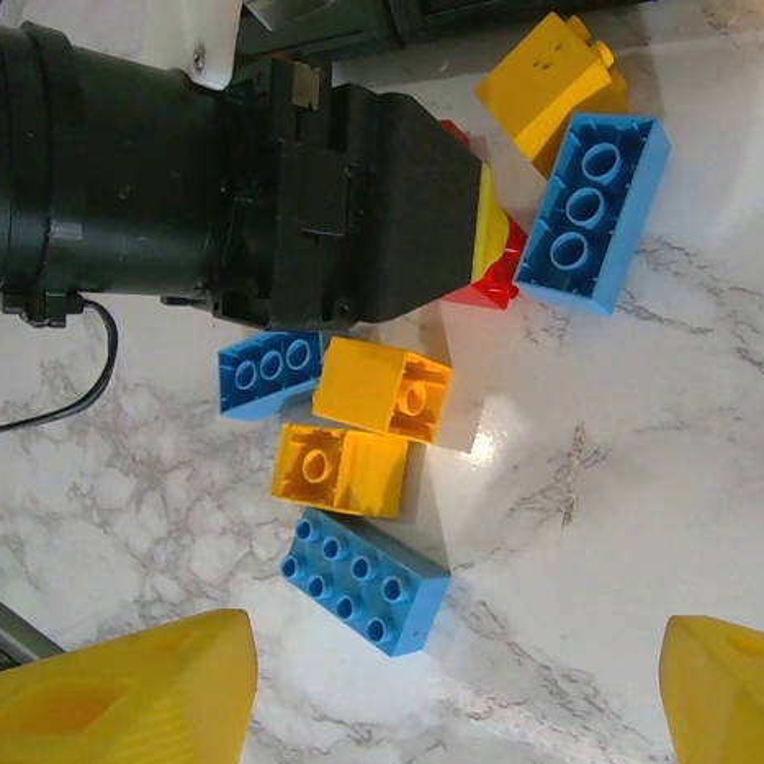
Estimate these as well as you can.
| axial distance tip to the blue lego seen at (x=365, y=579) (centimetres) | 11 |
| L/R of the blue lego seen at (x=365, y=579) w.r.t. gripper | left |
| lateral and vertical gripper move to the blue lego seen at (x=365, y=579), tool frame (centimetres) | left 3, down 8 |
